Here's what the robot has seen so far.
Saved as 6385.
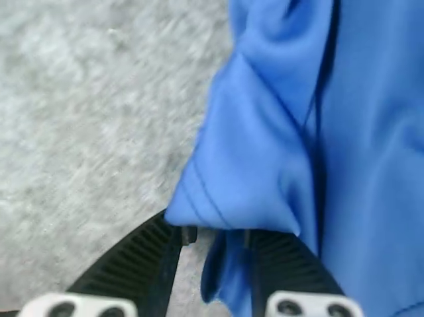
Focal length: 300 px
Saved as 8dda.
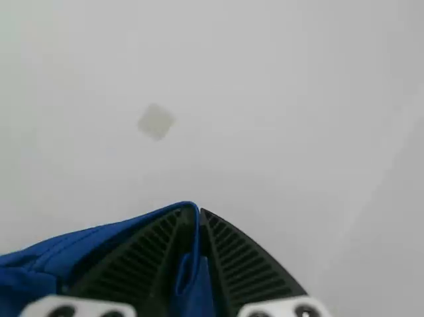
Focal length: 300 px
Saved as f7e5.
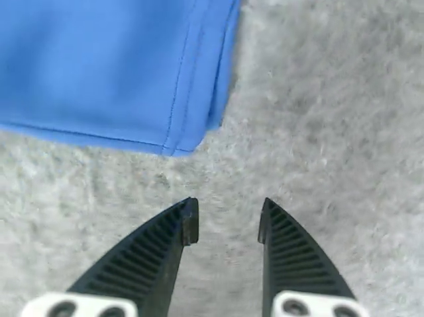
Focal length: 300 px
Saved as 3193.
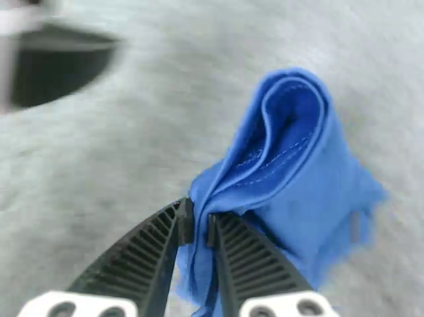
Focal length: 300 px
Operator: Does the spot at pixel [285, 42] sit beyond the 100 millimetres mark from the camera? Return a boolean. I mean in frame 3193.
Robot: True
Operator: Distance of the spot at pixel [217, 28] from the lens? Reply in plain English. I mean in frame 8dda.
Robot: The camera sees the spot at pixel [217, 28] at a depth of 508 millimetres.
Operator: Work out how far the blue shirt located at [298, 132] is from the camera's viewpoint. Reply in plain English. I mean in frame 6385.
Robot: The camera depth at the blue shirt located at [298, 132] is 101 millimetres.
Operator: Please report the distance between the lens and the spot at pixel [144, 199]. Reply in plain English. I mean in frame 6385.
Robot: From the lens, the spot at pixel [144, 199] is about 119 millimetres away.
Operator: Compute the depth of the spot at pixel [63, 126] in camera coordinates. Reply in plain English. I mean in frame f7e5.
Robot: Measured from the camera, the spot at pixel [63, 126] is 160 millimetres away.
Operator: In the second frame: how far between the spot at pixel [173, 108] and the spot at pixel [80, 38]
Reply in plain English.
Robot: The real-world distance between the spot at pixel [173, 108] and the spot at pixel [80, 38] is approximately 176 millimetres.
